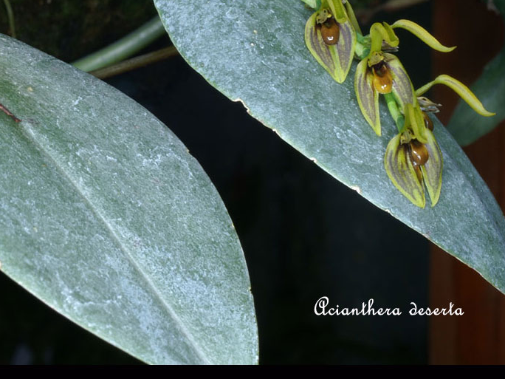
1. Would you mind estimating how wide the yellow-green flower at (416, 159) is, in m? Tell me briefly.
It's about 0.009 m across.
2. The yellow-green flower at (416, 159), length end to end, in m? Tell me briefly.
I make the yellow-green flower at (416, 159) about 0.016 m.
